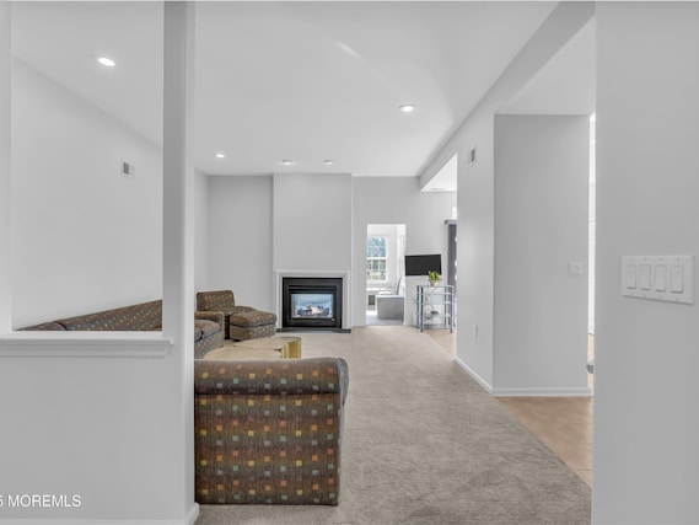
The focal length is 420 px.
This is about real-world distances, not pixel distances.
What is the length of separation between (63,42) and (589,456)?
4.26 meters

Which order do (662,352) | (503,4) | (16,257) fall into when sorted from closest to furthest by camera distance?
(662,352) < (503,4) < (16,257)

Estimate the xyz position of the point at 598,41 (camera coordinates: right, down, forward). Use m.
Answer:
(0.82, -0.73, 1.40)

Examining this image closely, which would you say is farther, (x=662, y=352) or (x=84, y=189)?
(x=84, y=189)

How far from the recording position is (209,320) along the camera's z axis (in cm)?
515

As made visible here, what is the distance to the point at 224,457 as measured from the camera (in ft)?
6.39

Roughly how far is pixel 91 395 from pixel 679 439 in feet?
6.71

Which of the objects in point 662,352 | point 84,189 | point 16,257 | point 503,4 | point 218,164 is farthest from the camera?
point 218,164

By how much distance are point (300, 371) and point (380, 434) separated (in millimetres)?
1184

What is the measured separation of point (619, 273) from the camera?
129 centimetres

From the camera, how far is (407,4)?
2428 millimetres

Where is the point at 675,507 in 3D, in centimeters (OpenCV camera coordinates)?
(80, 60, 104)

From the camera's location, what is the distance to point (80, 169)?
3.87m

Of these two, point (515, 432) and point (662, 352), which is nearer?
point (662, 352)

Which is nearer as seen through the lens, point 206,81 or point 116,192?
point 206,81

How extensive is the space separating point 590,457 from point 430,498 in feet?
3.63

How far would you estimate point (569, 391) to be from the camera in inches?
143

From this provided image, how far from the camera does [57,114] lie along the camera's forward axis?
3.54 metres

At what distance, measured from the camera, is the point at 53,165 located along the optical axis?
11.5ft

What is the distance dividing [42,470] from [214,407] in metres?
0.73

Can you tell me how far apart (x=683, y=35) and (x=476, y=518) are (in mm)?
1925

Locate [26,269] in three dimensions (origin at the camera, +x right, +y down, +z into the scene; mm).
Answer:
(-2436, 55, 3214)

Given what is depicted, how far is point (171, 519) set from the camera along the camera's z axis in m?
1.78
